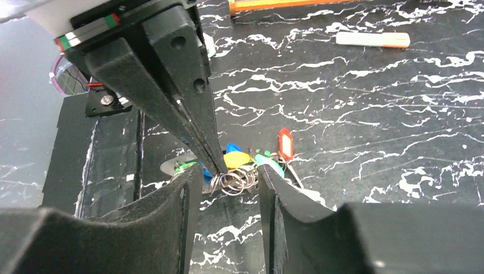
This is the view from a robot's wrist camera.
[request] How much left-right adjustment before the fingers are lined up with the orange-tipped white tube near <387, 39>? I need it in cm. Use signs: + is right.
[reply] 25.5
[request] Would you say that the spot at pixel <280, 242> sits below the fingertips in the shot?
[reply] yes
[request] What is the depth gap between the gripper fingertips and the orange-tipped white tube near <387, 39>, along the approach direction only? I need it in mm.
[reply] 307
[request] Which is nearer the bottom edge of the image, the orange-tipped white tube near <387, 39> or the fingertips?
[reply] the fingertips
